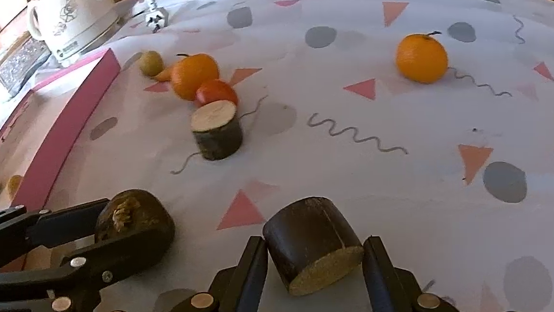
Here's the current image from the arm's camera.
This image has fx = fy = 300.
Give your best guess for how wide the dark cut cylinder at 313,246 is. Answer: Roughly 3.2 cm.
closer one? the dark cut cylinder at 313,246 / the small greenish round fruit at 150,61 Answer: The dark cut cylinder.
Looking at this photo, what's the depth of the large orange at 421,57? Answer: Roughly 19.7 cm.
